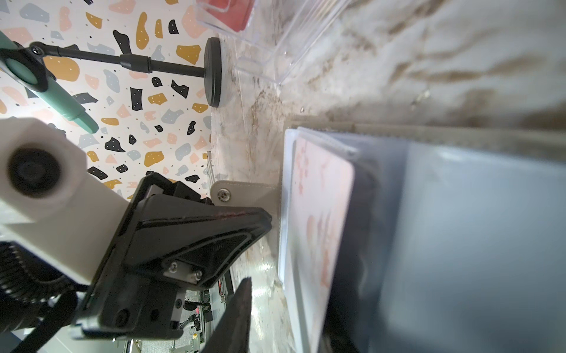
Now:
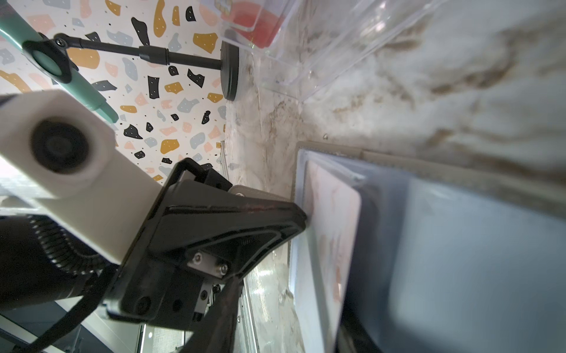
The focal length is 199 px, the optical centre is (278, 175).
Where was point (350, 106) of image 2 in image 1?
[321, 72]
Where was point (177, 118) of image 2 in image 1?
[161, 130]
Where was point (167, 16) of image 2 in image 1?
[150, 29]
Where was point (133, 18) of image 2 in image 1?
[114, 30]
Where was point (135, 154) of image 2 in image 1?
[117, 168]
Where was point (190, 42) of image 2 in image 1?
[173, 54]
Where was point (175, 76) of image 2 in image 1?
[159, 87]
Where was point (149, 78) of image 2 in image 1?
[132, 89]
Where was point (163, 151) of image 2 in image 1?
[147, 164]
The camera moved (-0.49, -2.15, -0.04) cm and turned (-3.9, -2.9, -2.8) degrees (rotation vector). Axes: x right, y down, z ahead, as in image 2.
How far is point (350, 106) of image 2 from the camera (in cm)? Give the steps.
In image 1: (321, 72)
Lens distortion: small, but non-square pixels can throw off triangulation
Estimated depth ≈ 9.1 cm
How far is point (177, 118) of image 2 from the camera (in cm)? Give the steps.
In image 1: (161, 130)
Lens distortion: small
Corrected for the turn = (161, 130) rotated by (3.9, 2.9, 2.8) degrees = (175, 112)
Parallax in y = 112 − 118 = -6 px, too small to triangulate
Estimated depth ≈ 54.8 cm
